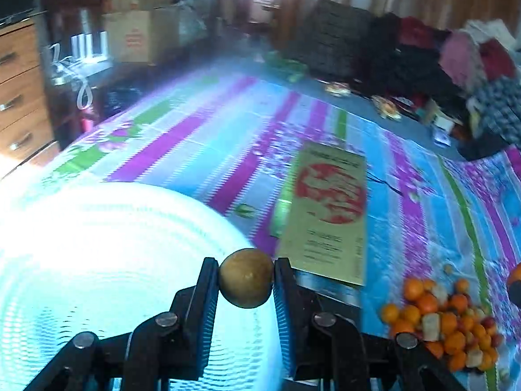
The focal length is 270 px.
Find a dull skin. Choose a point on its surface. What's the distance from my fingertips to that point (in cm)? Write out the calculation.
Where the fingertips would meet: pixel (241, 273), depth ≈ 13.1 cm
Dull skin: pixel (246, 278), depth ≈ 11.0 cm
Ahead = object depth − fingertip depth = 11.0 − 13.1 = -2.1 cm
Right of the fingertips ≈ 0.2 cm
Down from the fingertips ≈ -0.3 cm
Total distance = √(ahead² + right² + down²) = √((-2.1)² + 0.2² + (-0.3)²) = 2.1 cm
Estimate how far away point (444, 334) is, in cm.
31.0
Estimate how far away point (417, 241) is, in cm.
51.4
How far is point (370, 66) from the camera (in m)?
1.401
